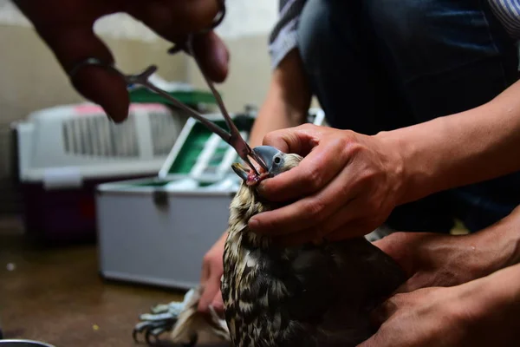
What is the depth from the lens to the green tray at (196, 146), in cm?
148.1
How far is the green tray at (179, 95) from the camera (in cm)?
136.0
